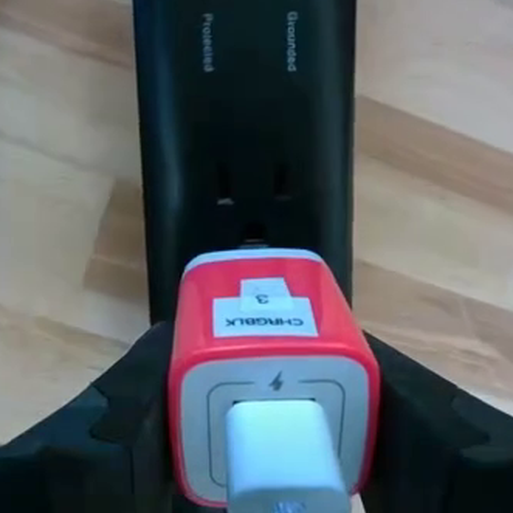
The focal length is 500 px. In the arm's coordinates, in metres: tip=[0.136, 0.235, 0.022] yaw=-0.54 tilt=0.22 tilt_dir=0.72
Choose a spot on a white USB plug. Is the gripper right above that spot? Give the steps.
White USB plug: at (282, 457)
Where the gripper would land: (260, 344)
Error right in the image ~ -0.003 m
Error up in the image ~ -0.002 m
Image right, in the arm's axes = (cos(yaw), sin(yaw)) = (cos(-0.54), sin(-0.54)) = (0.858, -0.514)
Image up, in the arm's axes = (-sin(yaw), cos(yaw)) = (0.514, 0.858)
Move = error right * image right + error up * image up = -0.003 * (0.858, -0.514) + (-0.002) * (0.514, 0.858) = (-0.004, 0.000) m
Target = tip + move = (0.136, 0.235) + (-0.004, 0.000) = (0.132, 0.235) m
Length of the move = sqrt((-0.004)**2 + 0.000**2) = 0.004 m
Lined up (within 0.02 m)? 0.004 < 0.02, so yes
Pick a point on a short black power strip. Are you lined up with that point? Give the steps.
Short black power strip: at (248, 129)
Where the gripper would land: (260, 344)
Error right in the image ~ -0.004 m
Error up in the image ~ 0.045 m
Image right, in the arm's axes = (cos(yaw), sin(yaw)) = (cos(-0.54), sin(-0.54)) = (0.858, -0.514)
Image up, in the arm's axes = (-sin(yaw), cos(yaw)) = (0.514, 0.858)
Move = error right * image right + error up * image up = -0.004 * (0.858, -0.514) + 0.045 * (0.514, 0.858) = (0.020, 0.041) m
Target = tip + move = (0.136, 0.235) + (0.020, 0.041) = (0.156, 0.276) m
Length of the move = sqrt(0.020**2 + 0.041**2) = 0.046 m
Lined up (within 0.02 m)? 0.046 >= 0.02, so no
